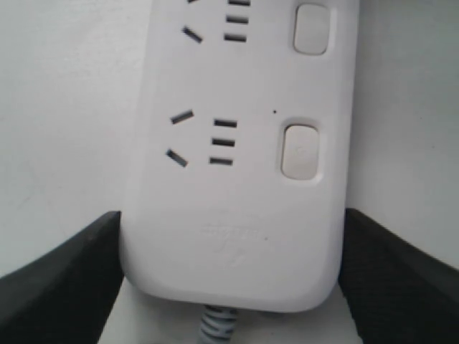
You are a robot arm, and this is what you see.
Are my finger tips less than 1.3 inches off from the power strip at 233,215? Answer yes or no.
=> Yes
